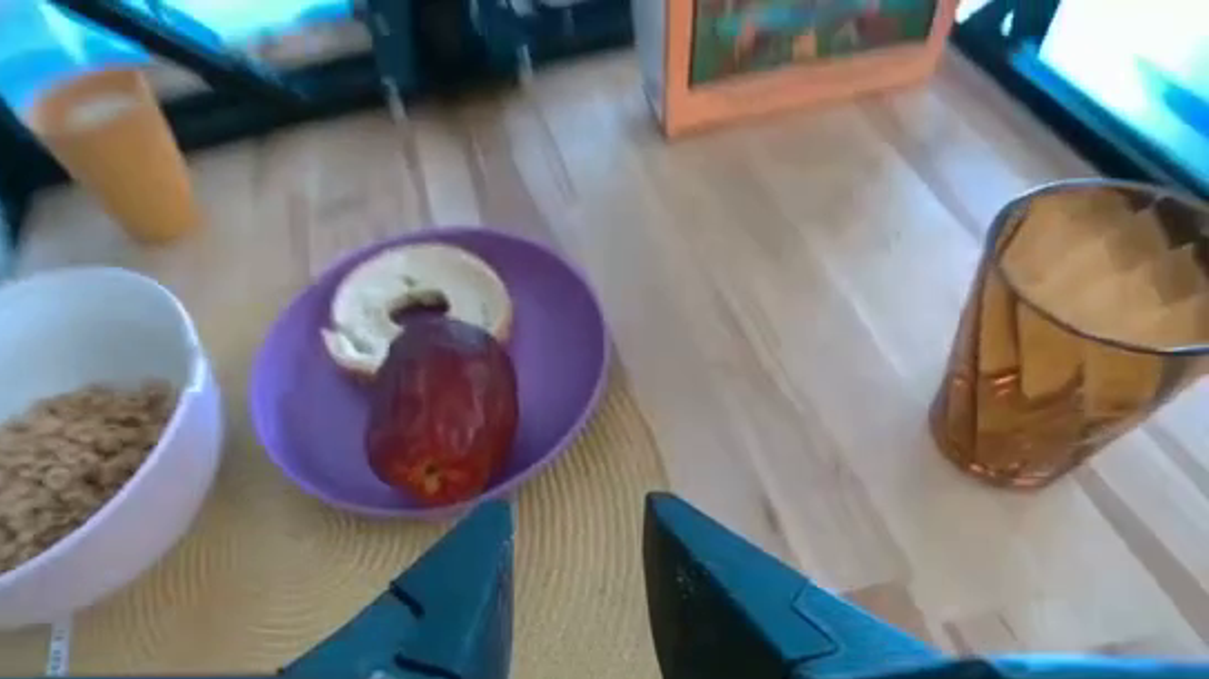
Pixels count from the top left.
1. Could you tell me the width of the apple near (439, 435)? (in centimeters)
Approximately 6.8 centimeters.
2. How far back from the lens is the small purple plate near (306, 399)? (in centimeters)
Approximately 40.2 centimeters.
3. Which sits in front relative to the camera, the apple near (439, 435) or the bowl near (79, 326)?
The apple.
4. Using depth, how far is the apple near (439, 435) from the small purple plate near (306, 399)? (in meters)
Approximately 0.129 meters.
